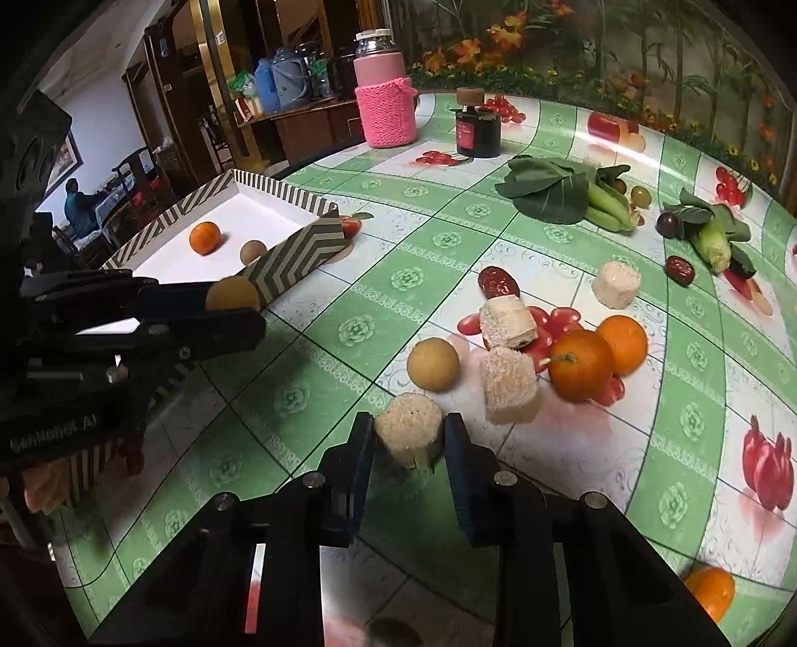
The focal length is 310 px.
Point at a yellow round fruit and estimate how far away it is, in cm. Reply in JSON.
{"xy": [432, 364], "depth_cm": 12.5}
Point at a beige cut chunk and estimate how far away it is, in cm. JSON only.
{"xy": [406, 432], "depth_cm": 11.0}
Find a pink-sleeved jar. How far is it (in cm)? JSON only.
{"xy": [386, 105], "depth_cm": 31.3}
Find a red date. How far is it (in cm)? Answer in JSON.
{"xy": [498, 281], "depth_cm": 15.8}
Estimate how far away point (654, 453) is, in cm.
10.3
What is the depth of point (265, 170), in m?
1.641
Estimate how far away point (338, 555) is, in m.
0.098
